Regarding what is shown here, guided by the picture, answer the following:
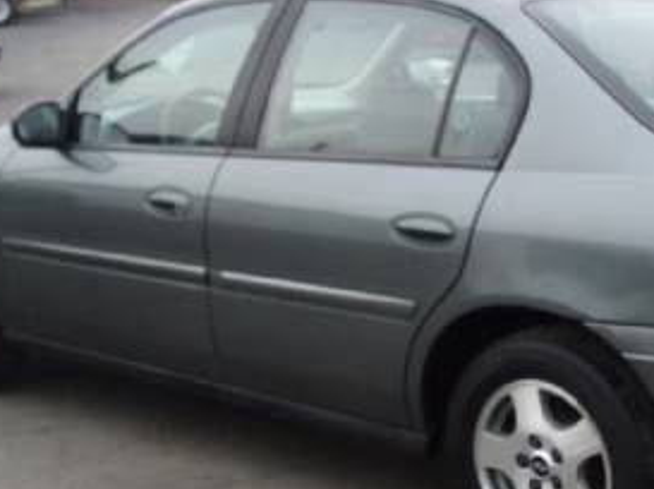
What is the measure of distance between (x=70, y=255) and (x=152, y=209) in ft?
1.54

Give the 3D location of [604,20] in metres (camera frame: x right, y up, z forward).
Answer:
(0.75, 0.61, 4.27)

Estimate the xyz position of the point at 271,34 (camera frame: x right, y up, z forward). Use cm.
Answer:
(-16, 63, 483)

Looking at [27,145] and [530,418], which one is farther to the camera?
[27,145]

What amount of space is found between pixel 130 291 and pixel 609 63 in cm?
179

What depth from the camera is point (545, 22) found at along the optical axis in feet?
13.7

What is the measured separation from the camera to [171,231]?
4.91 meters

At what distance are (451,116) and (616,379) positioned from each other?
35.2 inches

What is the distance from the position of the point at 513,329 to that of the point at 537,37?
0.76m

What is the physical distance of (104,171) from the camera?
17.2 feet

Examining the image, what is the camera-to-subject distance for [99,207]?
5191 millimetres

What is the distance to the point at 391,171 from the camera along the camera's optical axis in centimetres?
432

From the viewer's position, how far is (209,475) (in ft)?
16.6

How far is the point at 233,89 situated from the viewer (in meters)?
4.90

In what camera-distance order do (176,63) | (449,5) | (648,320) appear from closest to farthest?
(648,320) < (449,5) < (176,63)

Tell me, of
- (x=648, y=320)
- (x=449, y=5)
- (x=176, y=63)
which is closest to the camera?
(x=648, y=320)

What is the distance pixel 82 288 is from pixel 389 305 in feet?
4.68

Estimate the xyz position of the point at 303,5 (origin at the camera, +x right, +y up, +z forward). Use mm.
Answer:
(-70, 711, 4796)

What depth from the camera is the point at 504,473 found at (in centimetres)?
407

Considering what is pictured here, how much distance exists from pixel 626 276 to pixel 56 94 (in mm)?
14007

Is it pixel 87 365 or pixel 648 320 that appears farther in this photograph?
pixel 87 365

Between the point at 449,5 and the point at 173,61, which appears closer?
the point at 449,5

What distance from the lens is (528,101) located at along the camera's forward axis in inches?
160
